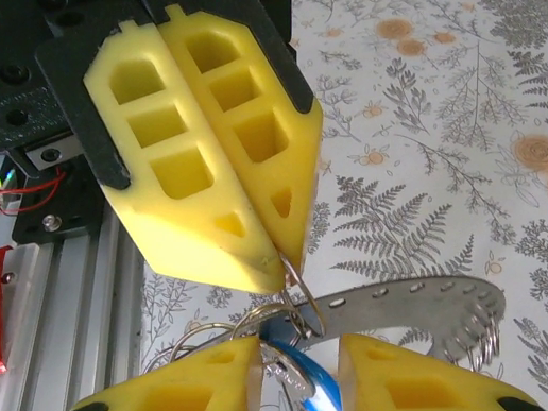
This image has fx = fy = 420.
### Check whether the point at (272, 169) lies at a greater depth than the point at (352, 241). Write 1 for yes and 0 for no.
0

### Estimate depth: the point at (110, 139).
8.5 cm

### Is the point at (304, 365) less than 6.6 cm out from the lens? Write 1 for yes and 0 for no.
0

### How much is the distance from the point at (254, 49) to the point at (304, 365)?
7.8 cm

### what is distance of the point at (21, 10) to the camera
9.7 cm

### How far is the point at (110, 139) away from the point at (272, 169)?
3.3 cm

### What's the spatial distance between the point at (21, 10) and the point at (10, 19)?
0.3 cm

